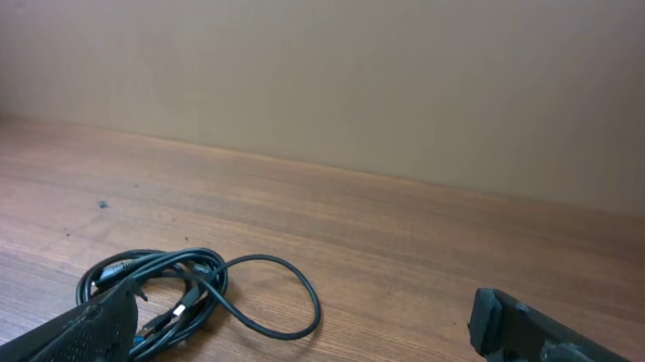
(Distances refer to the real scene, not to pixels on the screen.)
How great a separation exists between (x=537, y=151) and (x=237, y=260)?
47.8cm

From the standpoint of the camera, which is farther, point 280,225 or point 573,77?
point 573,77

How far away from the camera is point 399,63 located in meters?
0.56

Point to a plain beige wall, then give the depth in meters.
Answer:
(346, 67), 0.581 meters

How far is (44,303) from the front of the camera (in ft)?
1.05

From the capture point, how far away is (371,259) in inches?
16.46

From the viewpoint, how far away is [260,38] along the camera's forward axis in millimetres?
600

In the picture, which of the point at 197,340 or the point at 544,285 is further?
the point at 544,285

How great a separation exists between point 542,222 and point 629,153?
0.16 meters

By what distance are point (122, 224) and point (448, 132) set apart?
0.50 m

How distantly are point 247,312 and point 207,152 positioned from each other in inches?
16.38

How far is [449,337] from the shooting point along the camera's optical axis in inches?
12.76

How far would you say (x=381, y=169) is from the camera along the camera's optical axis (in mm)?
636

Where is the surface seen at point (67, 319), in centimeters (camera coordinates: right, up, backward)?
(-5.2, -2.8, -7.0)

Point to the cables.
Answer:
[195, 290]

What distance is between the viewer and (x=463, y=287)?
0.39 m

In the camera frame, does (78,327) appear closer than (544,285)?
Yes

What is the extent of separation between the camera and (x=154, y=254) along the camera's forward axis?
1.165ft

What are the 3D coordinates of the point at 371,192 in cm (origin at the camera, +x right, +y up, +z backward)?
(7.8, -1.9, -57.1)
